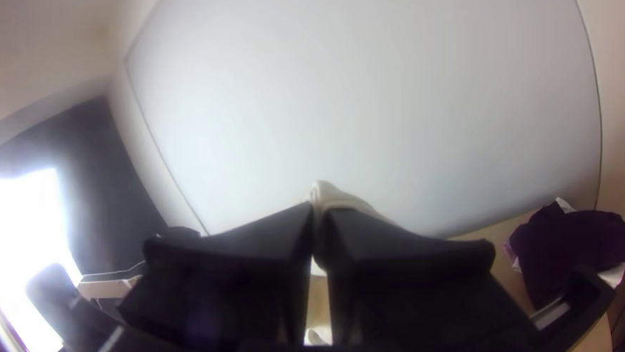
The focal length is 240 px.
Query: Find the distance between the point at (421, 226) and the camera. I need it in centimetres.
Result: 73.1 centimetres.
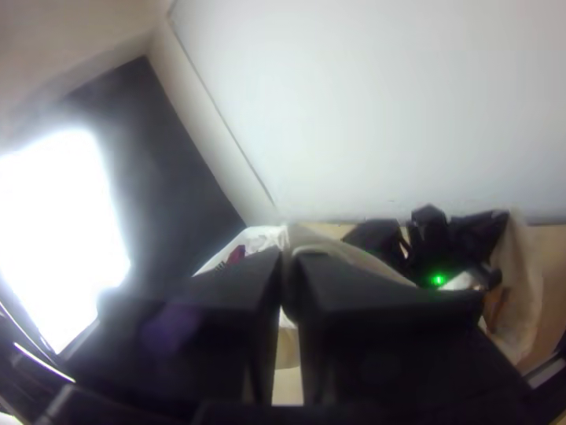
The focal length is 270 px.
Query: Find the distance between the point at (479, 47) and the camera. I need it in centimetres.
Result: 39.5 centimetres.
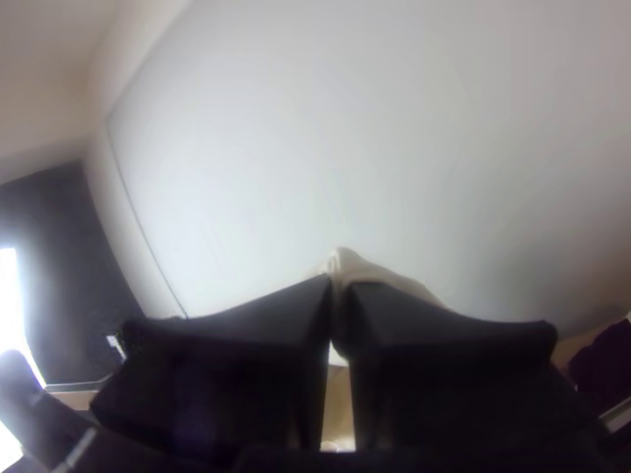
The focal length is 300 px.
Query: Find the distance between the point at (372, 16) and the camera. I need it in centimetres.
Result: 50.6 centimetres.
